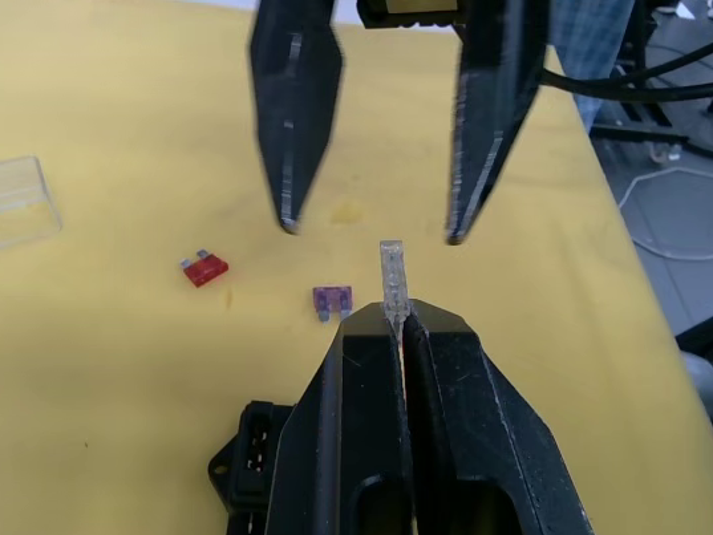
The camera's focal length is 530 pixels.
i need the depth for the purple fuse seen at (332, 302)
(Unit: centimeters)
Maybe 24.3 cm.
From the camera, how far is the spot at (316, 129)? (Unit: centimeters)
About 12.0 cm.
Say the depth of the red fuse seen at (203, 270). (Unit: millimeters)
Around 245 mm.
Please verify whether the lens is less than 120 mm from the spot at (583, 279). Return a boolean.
false
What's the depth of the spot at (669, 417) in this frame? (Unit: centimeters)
Depth: 22.5 cm.
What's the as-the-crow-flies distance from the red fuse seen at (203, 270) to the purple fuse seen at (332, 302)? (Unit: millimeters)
I'd say 62 mm.
